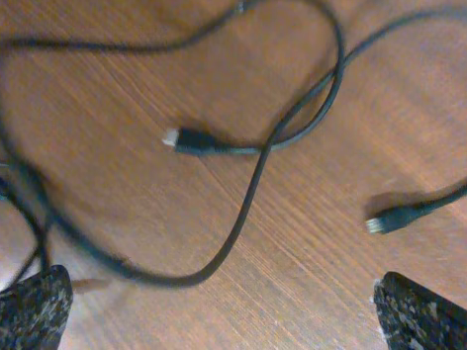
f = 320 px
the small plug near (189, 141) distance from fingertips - 16.9 centimeters
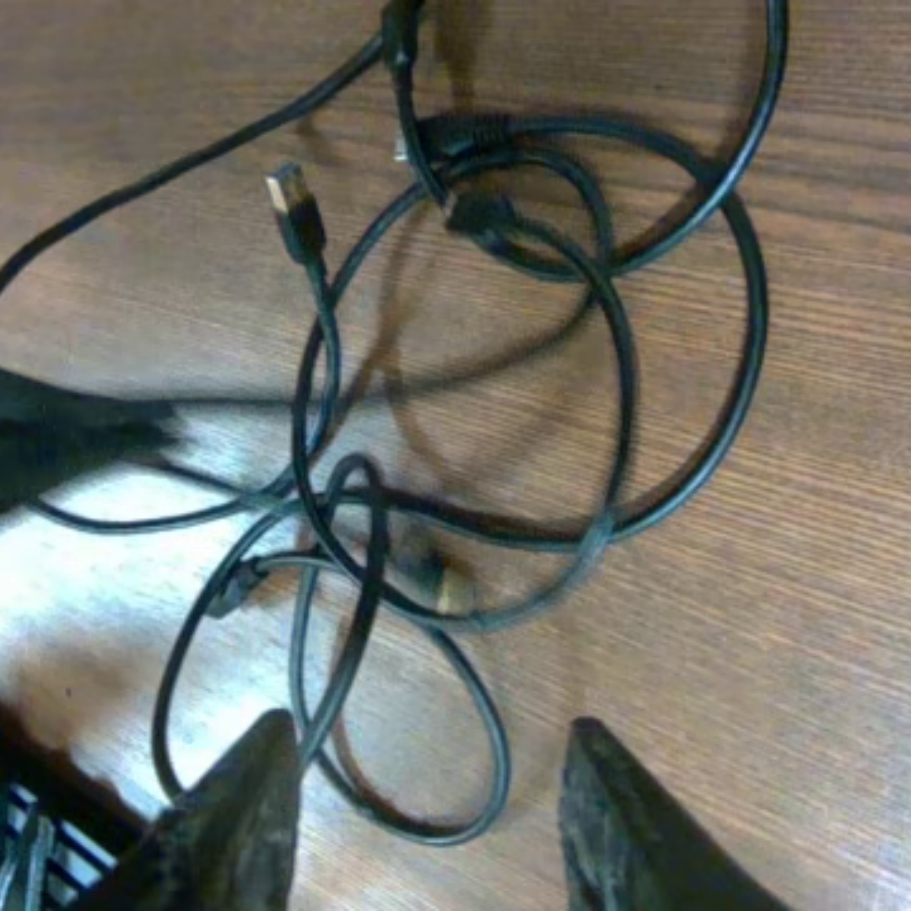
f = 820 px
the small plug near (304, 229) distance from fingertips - 23.8 centimeters
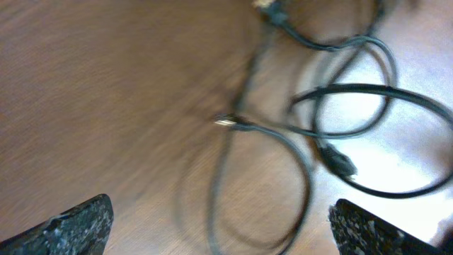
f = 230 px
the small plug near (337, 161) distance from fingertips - 20.3 centimeters
